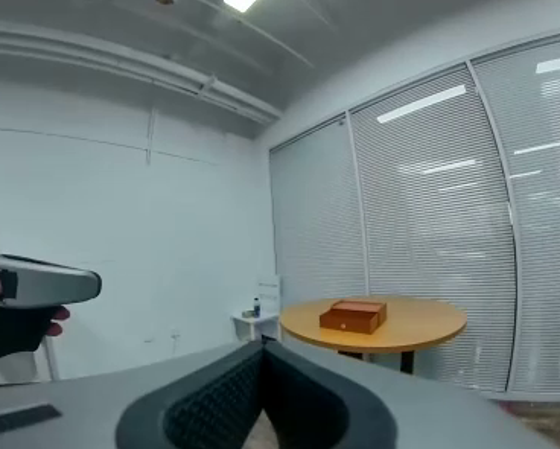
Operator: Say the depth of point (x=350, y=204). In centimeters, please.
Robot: Point (x=350, y=204) sits about 202.8 cm away.
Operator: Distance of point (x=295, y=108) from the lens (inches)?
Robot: It's about 100.6 in away.
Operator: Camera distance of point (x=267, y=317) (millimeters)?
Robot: 2386 mm.
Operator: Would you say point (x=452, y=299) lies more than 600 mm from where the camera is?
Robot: yes
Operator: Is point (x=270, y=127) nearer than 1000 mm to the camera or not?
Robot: no
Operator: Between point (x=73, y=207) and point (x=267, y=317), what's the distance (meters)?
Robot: Somewhere around 2.165 m.
